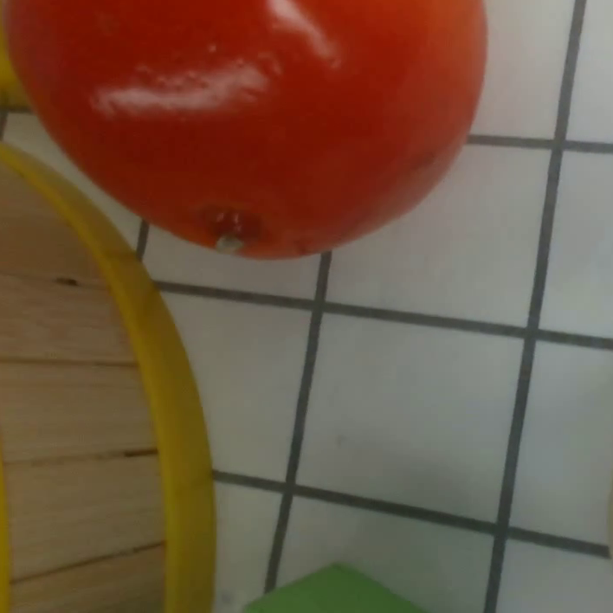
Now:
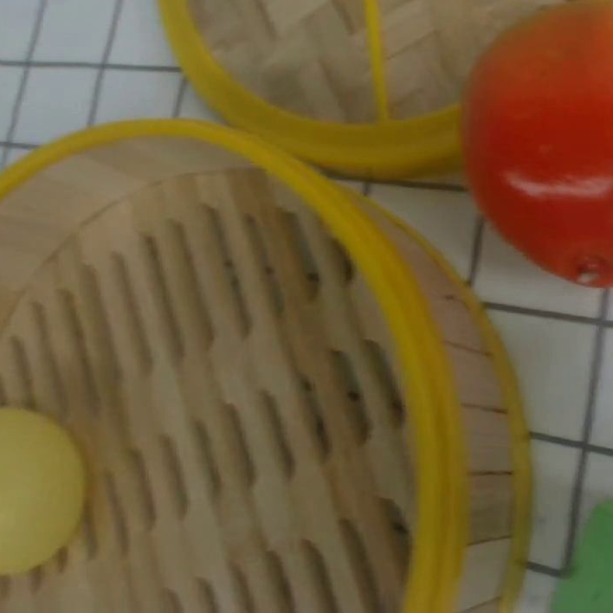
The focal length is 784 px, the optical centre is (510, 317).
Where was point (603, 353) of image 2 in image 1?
[317, 350]
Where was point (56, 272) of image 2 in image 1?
out of view
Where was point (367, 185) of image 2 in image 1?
[3, 118]
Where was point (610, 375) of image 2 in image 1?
[330, 383]
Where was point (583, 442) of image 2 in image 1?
[288, 482]
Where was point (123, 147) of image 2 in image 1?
out of view
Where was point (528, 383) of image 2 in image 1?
[217, 400]
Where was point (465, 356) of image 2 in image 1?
[55, 372]
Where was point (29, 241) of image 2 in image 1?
out of view
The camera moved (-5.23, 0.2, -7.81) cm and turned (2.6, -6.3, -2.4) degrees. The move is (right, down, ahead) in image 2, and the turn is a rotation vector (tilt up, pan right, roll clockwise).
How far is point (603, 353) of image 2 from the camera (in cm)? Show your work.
Match in image 1: (317, 350)
Lens distortion: small
With the camera's turn undone = (317, 350) rotated by (-2.6, 6.3, 2.4) degrees = (404, 379)
Parallax in x = 404 - 603 = -199 px
Pixels from centre = 404 - 510 = -106 px
Depth = (focal length * move right - pixels from centre * move ahead) / parallax = (784 * (-5.23) - (-106) * (-7.81)) / (-199) = (-4100.32 - 827.86) / (-199) = -4928.18 / (-199) = 24.8 cm
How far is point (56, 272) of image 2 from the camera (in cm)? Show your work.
Match in image 1: out of view, so can't triangulate
Estimated depth: about 30.0 cm
